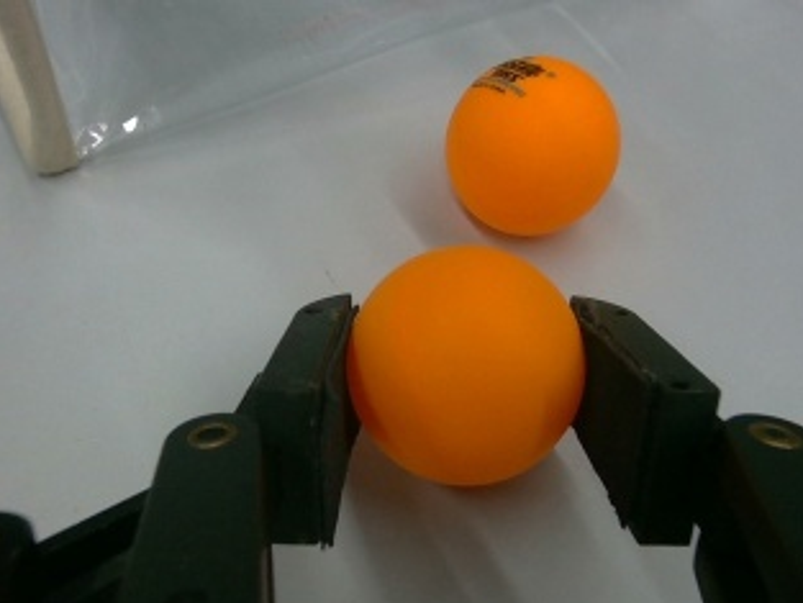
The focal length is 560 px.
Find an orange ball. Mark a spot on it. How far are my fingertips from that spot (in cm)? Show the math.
Where the fingertips would meet: at (458, 339), depth ≈ 11.2 cm
Orange ball: at (465, 363), depth ≈ 6.9 cm
Forward = object depth − fingertip depth = 6.9 − 11.2 = -4.3 cm
Right of the fingertips ≈ -0.3 cm
Down from the fingertips ≈ 0.0 cm
Distance = √(forward² + right² + down²) = √((-4.3)² + (-0.3)² + 0.0²) = 4.3 cm
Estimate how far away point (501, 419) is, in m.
0.070
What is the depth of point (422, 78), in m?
0.167
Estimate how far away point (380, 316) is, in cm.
7.5
